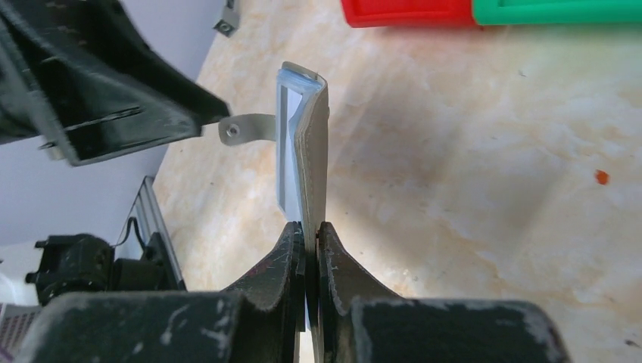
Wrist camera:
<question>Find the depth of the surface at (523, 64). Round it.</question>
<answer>roughly 8 in</answer>
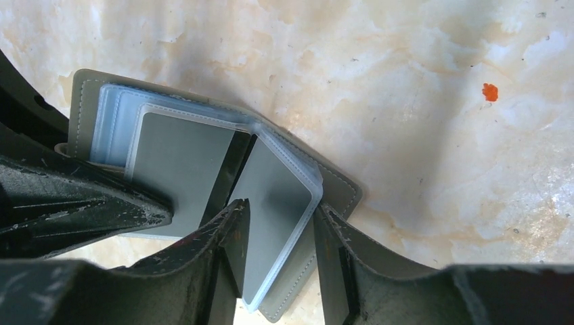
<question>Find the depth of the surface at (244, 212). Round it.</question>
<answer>roughly 5 in</answer>
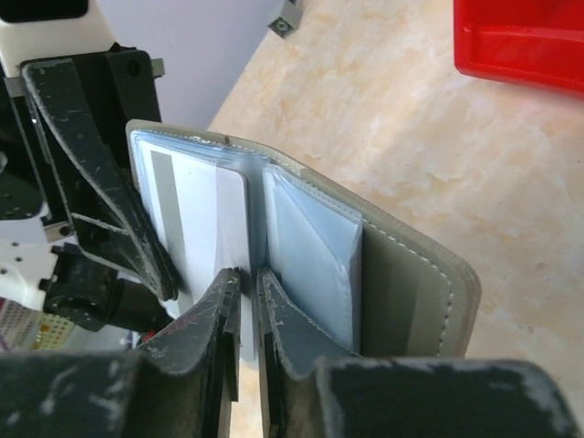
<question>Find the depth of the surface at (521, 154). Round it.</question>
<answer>roughly 9 in</answer>
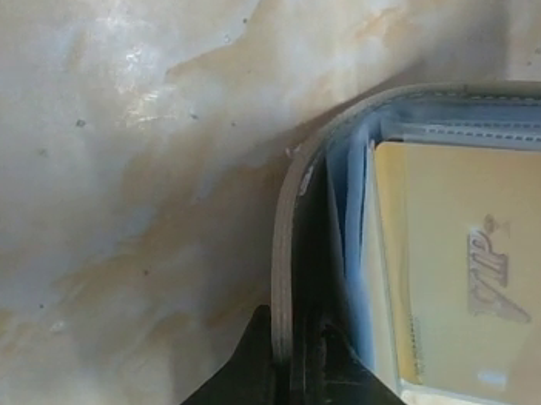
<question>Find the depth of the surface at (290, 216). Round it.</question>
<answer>roughly 5 in</answer>
